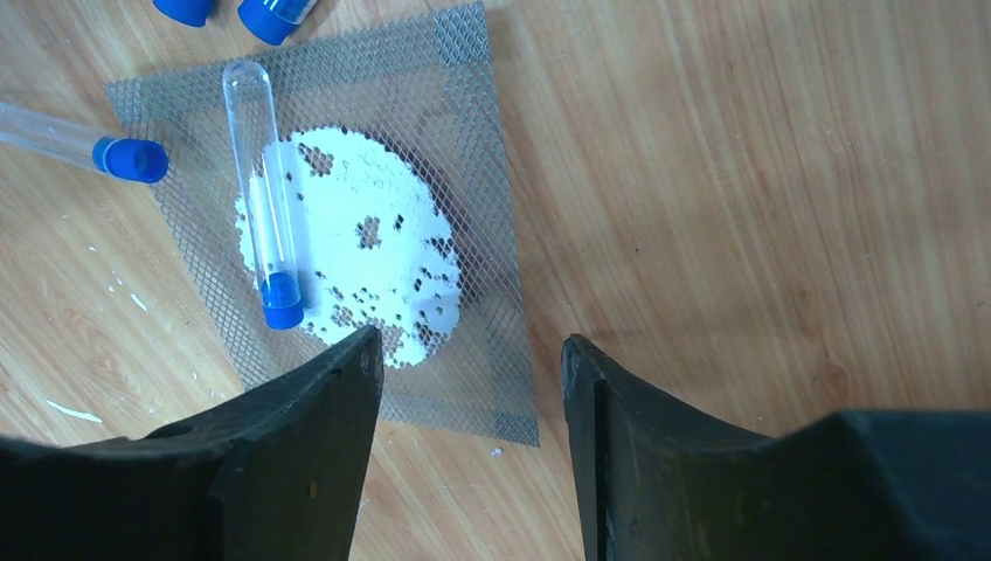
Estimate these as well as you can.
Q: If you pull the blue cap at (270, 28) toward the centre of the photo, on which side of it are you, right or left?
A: Right.
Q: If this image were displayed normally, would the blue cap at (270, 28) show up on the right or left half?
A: Left.
